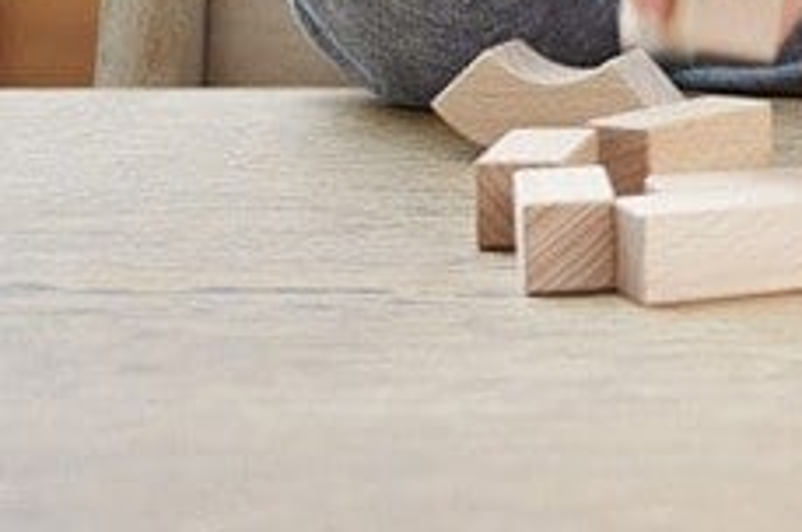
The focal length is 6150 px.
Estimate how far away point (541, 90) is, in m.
1.255
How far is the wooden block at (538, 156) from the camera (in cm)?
115.8
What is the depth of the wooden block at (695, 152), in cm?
119.2
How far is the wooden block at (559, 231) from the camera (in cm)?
111.8
